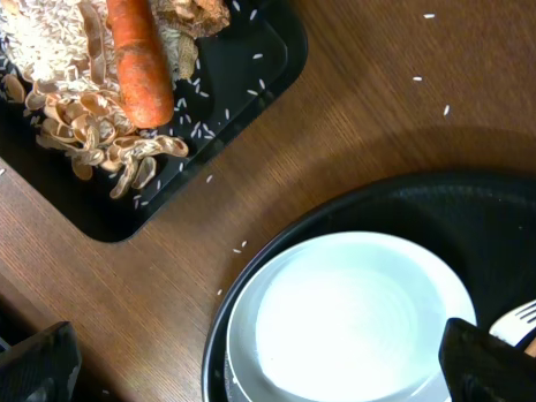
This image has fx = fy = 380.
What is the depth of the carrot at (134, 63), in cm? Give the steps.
Actual size ≈ 2.9 cm
Opposite edges: (117, 66), (166, 59)
Size in the image = √((166 − 117)² + (66 − 59)²) = 49 px
Depth = focal length × actual size / size in the image = 380 × 2.9 / 49 = 22.5 cm
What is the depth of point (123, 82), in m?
0.221
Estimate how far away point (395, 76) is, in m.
0.249
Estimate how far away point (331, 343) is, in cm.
30.3
